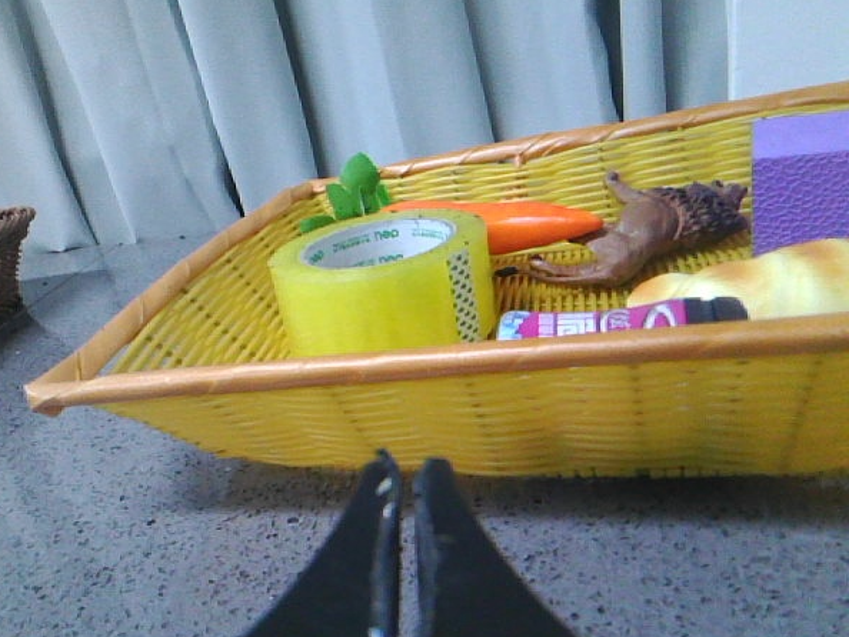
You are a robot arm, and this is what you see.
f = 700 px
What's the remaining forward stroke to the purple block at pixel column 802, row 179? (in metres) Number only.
0.220

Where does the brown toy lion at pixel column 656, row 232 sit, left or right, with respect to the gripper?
right

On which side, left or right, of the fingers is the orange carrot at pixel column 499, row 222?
right

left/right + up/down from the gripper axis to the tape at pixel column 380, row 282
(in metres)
0.005 left / 0.022 down

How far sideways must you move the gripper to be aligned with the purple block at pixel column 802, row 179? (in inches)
7.3 right

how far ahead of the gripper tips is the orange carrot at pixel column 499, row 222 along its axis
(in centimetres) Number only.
27.5

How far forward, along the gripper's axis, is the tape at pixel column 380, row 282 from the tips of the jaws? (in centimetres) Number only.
19.7

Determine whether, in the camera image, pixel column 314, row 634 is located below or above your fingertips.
below

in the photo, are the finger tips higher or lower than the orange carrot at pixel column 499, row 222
lower

